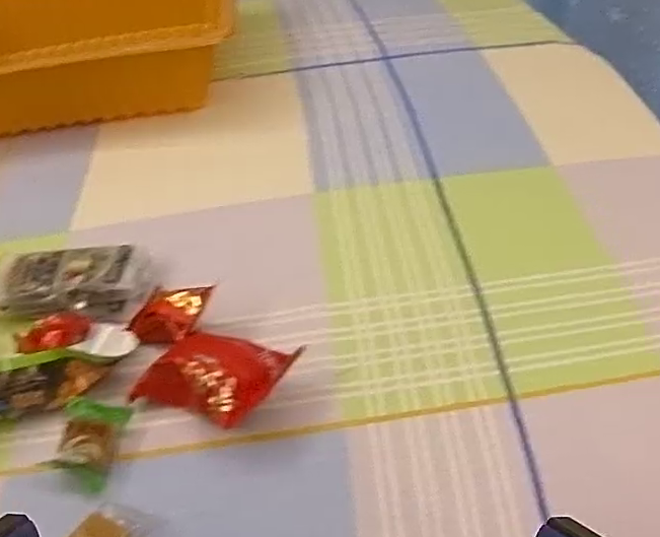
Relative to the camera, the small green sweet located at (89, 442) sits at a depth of 0.298 meters.
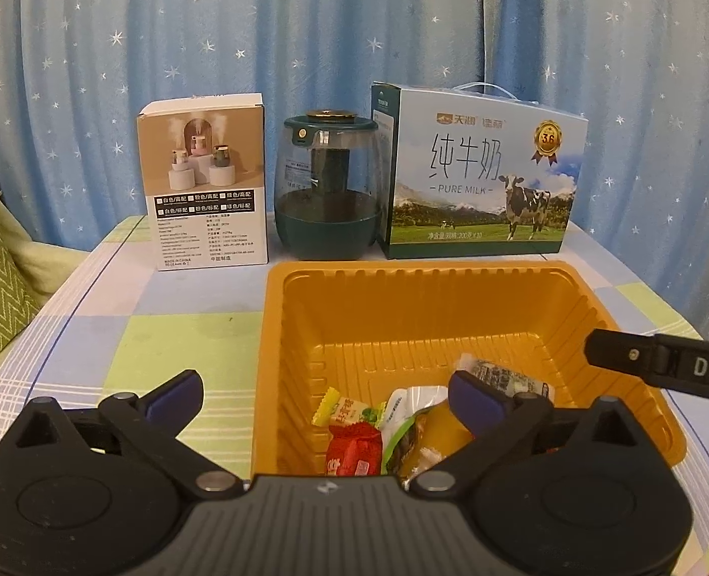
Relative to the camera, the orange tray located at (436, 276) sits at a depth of 0.297 meters.
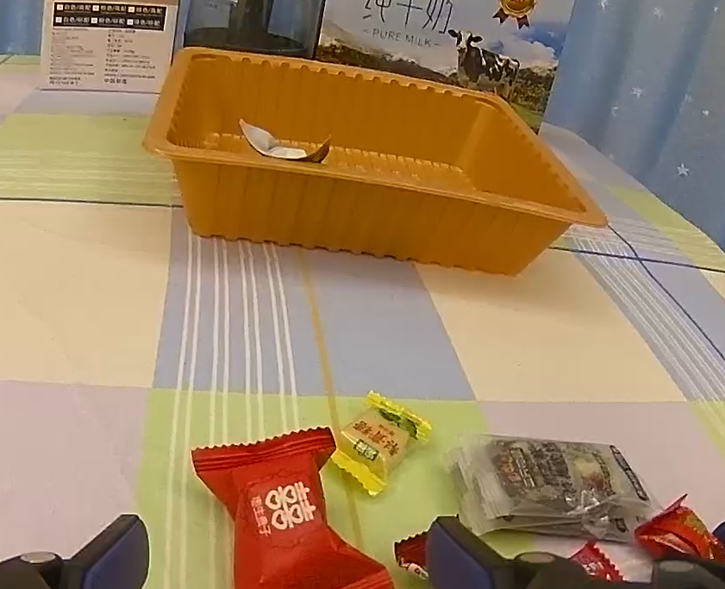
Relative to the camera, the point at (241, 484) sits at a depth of 0.195 meters.
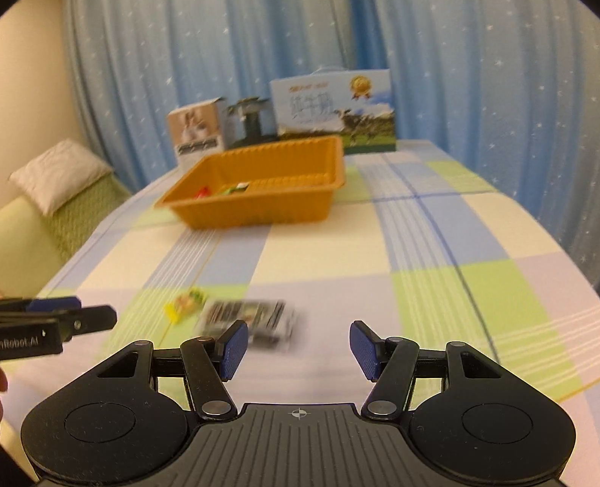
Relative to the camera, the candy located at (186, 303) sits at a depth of 0.265 meters.
